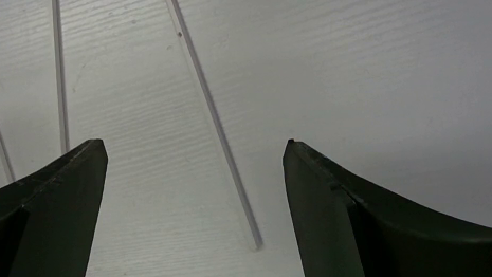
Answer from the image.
Seen from behind a backlit sign showing this photo, does the thin pale translucent stick at (253,236) appear to the right or left of the long stick at (60,76)? left
With the camera looking straight north, which compass direction, west or east, leads from the thin pale translucent stick at (253,236) toward the long stick at (60,76)? west
